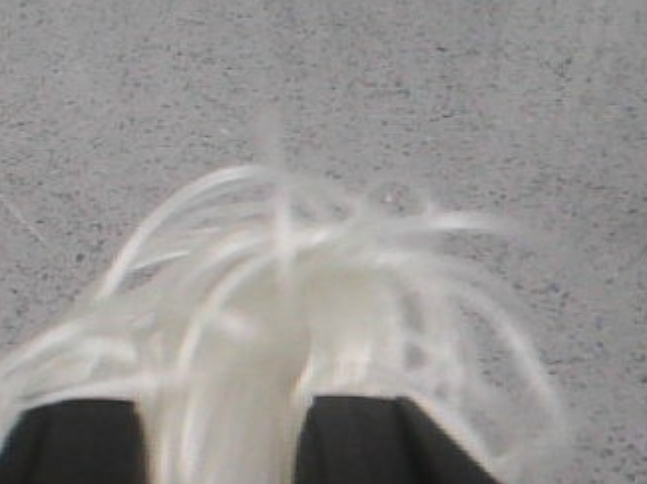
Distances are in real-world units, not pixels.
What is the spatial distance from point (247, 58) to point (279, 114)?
44 mm

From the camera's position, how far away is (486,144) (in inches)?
15.70

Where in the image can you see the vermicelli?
[227, 479]

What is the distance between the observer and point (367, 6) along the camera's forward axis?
47.5cm

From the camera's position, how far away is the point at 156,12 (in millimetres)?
468

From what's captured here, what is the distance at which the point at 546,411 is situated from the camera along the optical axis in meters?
0.30

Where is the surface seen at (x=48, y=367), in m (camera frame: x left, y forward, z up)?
(0.088, 0.305, -0.040)

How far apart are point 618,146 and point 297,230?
13.5 centimetres

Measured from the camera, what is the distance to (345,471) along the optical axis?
100mm

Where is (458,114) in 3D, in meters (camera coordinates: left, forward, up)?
(-0.056, 0.413, 0.053)

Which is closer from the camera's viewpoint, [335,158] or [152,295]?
[152,295]

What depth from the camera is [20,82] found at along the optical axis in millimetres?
424

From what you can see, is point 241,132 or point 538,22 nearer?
point 241,132

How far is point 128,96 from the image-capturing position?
41.8 centimetres

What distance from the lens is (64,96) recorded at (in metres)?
0.42

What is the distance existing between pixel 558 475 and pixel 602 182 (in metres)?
0.14

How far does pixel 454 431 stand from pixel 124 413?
0.20 metres

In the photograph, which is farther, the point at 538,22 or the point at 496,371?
the point at 538,22
